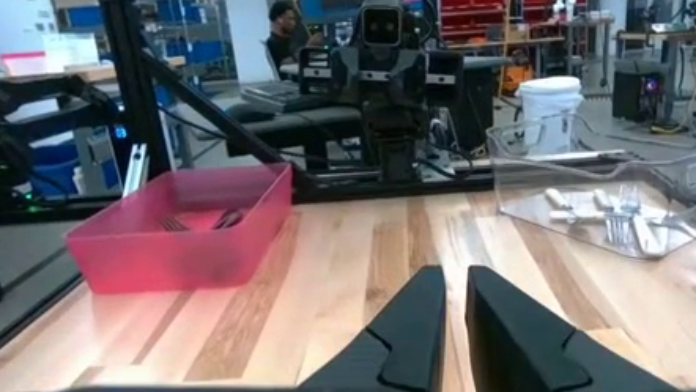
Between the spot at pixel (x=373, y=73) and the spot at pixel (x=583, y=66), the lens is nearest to the spot at pixel (x=373, y=73).
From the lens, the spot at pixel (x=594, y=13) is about 4.34 m away.
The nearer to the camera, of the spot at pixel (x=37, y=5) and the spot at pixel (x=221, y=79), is the spot at pixel (x=37, y=5).
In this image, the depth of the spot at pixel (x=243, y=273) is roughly 0.54 m.
